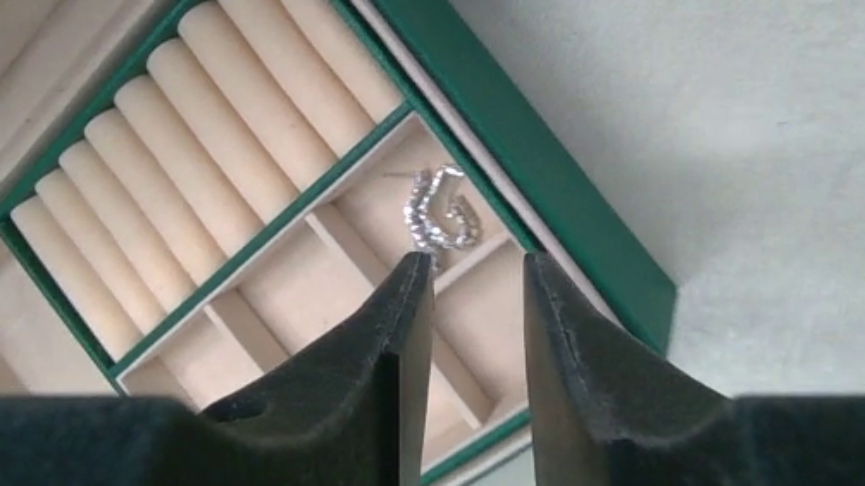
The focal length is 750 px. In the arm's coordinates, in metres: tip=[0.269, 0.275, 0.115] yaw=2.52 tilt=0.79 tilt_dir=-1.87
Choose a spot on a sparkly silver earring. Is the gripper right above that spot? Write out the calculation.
Sparkly silver earring: pixel (467, 231)
Where the gripper would land: (533, 223)
Gap right in the image ≈ -0.023 m
Gap up in the image ≈ -0.006 m
Image right, in the arm's axes = (cos(yaw), sin(yaw)) = (cos(2.52), sin(2.52)) = (-0.813, 0.582)
Image up, in the arm's axes = (-sin(yaw), cos(yaw)) = (-0.582, -0.813)
Move = gap right * image right + gap up * image up = -0.023 * (-0.813, 0.582) + (-0.006) * (-0.582, -0.813) = (0.022, -0.009) m
Target = tip + move = (0.269, 0.275) + (0.022, -0.009) = (0.291, 0.266) m
Distance to move = sqrt(0.022^2 + (-0.009)^2) = 0.024 m
Lined up (within 0.02 m)? 0.024 >= 0.02, so no
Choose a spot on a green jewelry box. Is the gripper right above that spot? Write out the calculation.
Green jewelry box: pixel (47, 304)
Where the gripper would land: (533, 223)
Gap right in the image ≈ -0.187 m
Gap up in the image ≈ -0.046 m
Image right, in the arm's axes = (cos(yaw), sin(yaw)) = (cos(2.52), sin(2.52)) = (-0.813, 0.582)
Image up, in the arm's axes = (-sin(yaw), cos(yaw)) = (-0.582, -0.813)
Move = gap right * image right + gap up * image up = -0.187 * (-0.813, 0.582) + (-0.046) * (-0.582, -0.813) = (0.179, -0.071) m
Target = tip + move = (0.269, 0.275) + (0.179, -0.071) = (0.448, 0.204) m
Distance to move = sqrt(0.179^2 + (-0.071)^2) = 0.193 m
Lined up (within 0.02 m)? 0.193 >= 0.02, so no
